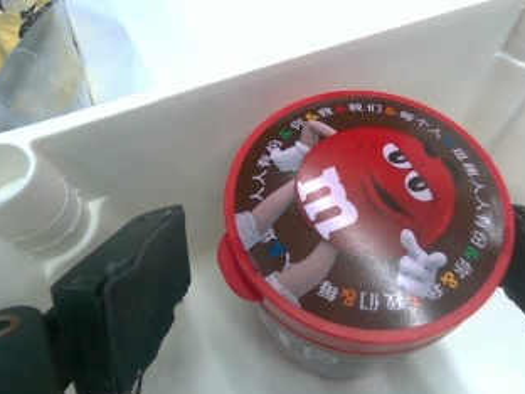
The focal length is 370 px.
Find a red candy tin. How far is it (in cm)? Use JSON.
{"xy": [369, 239], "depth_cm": 7.4}
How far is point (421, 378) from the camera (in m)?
0.13
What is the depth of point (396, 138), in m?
0.09
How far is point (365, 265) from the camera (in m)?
0.07
